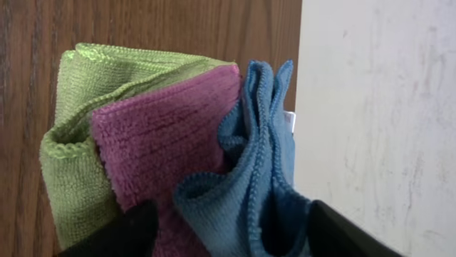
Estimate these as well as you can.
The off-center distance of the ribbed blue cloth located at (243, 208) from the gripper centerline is 7 mm right.
